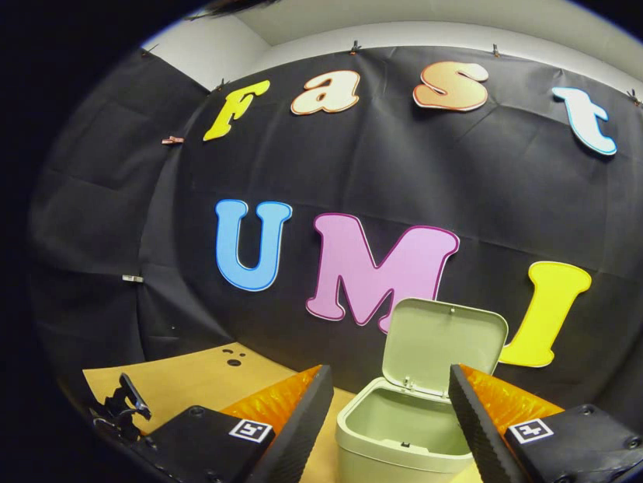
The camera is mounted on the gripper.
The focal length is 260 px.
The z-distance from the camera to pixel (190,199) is 0.869 meters.
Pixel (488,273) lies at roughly 0.421 meters from the camera.
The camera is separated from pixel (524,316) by 0.370 meters.
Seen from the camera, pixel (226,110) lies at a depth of 0.786 meters.
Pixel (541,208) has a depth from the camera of 0.359 meters.
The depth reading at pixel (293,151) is 0.689 meters.
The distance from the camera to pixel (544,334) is 0.336 meters.
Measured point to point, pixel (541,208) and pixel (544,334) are 0.320 meters apart.
